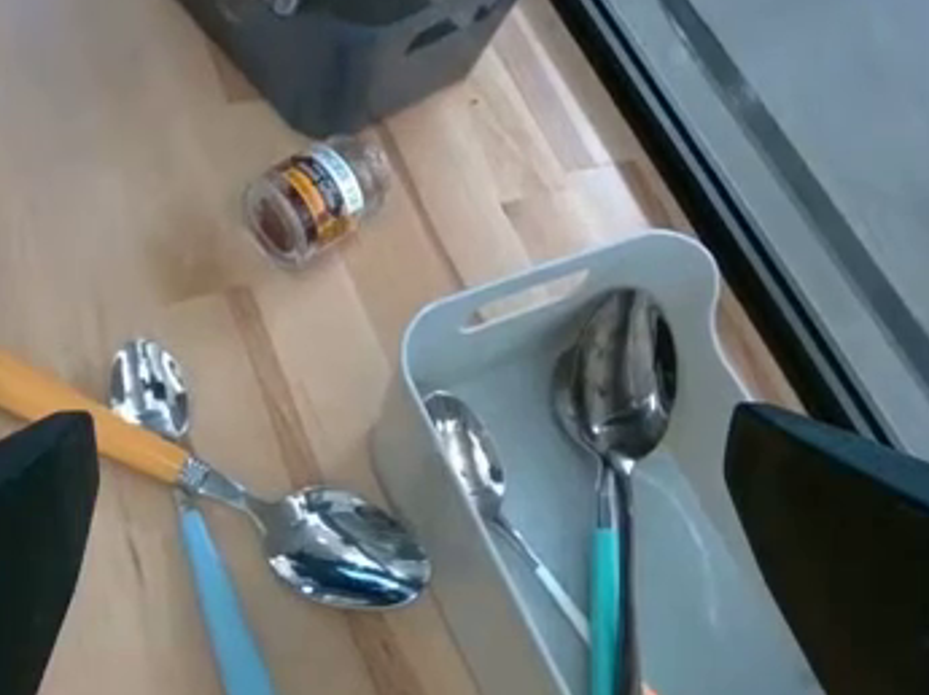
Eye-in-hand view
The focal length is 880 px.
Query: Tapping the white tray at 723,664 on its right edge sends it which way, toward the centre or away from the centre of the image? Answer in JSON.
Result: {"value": "toward the centre"}
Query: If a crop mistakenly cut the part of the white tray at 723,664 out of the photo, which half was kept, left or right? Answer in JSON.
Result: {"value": "left"}
